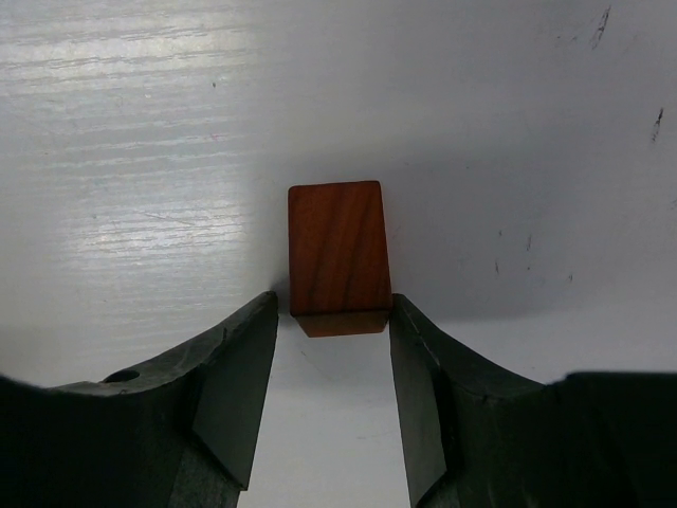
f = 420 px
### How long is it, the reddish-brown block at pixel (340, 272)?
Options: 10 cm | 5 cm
5 cm

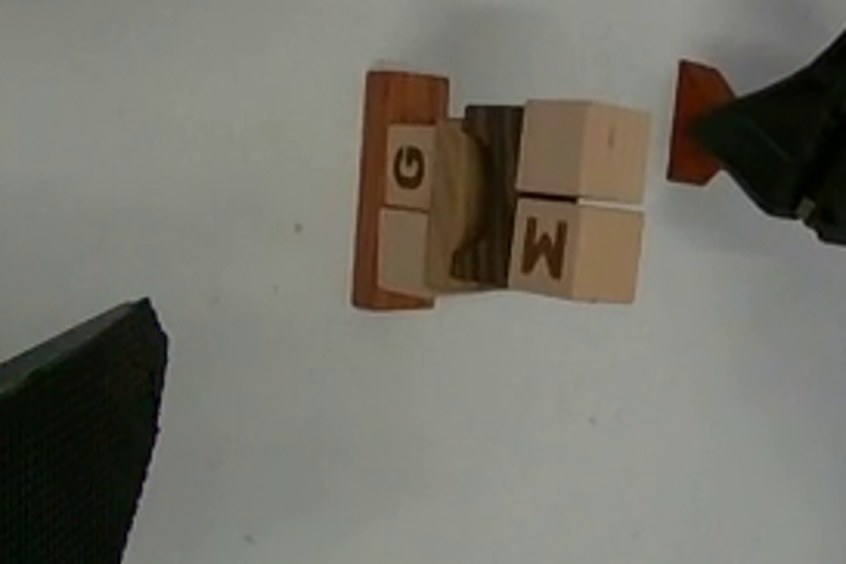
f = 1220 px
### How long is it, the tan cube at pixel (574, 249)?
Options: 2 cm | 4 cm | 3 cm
4 cm

